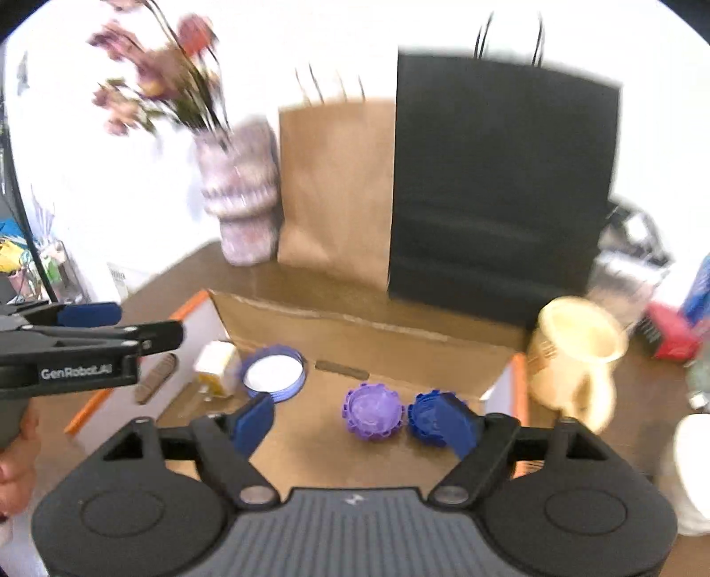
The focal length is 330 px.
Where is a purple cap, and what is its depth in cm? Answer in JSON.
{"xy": [373, 411], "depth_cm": 27.9}
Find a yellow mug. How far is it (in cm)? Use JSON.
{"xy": [577, 355], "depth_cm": 24.7}
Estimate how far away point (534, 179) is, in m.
0.293
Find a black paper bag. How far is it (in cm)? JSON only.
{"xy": [497, 187], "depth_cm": 31.7}
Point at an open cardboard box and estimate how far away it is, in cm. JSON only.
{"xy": [355, 329], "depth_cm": 31.0}
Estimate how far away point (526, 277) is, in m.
0.356
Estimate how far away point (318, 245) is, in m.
0.504
